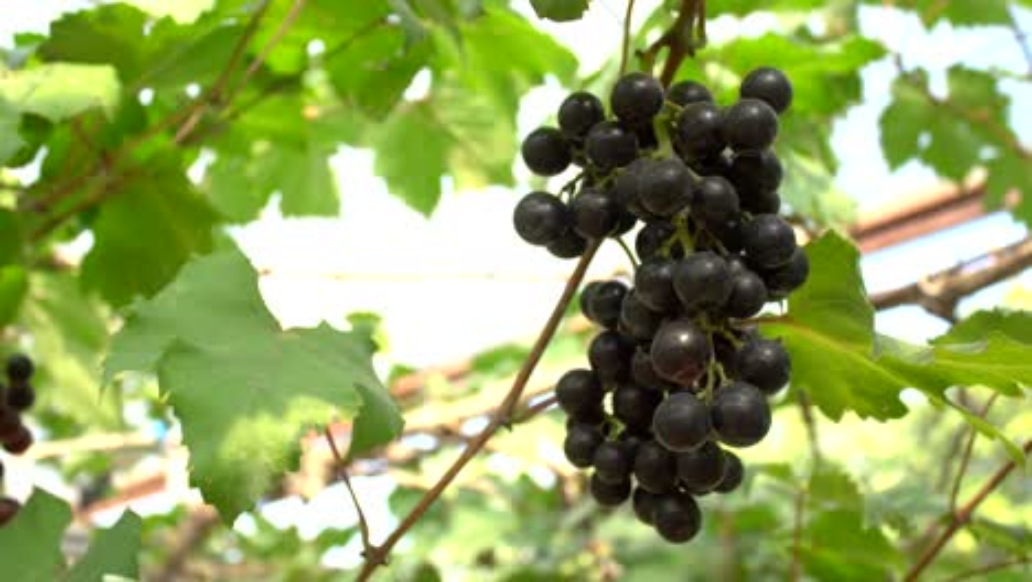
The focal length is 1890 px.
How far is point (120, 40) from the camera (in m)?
0.876
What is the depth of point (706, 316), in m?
0.660
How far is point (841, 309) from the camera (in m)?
0.686
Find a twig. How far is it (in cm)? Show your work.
Location: (353, 499)
Edges: (327, 428), (373, 558)
Size in pixels = sqrt((373 - 327)^2 + (558 - 428)^2) = 138 px
Actual size: about 5.3 cm
Distance = focal length * actual size / size in pixels = 1890 * 5.3 / 138 = 72.6 cm
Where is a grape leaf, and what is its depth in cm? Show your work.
Location: (248, 380)
Edges: (133, 307), (367, 448)
Size in pixels = sqrt((367 - 133)^2 + (448 - 307)^2) = 273 px
Actual size: about 9.6 cm
Distance = focal length * actual size / size in pixels = 1890 * 9.6 / 273 = 66.5 cm
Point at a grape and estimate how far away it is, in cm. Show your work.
Location: (680, 351)
Edges: (680, 320), (682, 384)
Size in pixels = sqrt((682 - 680)^2 + (384 - 320)^2) = 64 px
Actual size: about 2.2 cm
Distance = focal length * actual size / size in pixels = 1890 * 2.2 / 64 = 65.0 cm
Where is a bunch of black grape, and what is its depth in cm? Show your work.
Location: (678, 285)
Edges: (673, 87), (673, 541)
Size in pixels = 541 - 87 = 454 px
Actual size: about 16.2 cm
Distance = focal length * actual size / size in pixels = 1890 * 16.2 / 454 = 67.4 cm
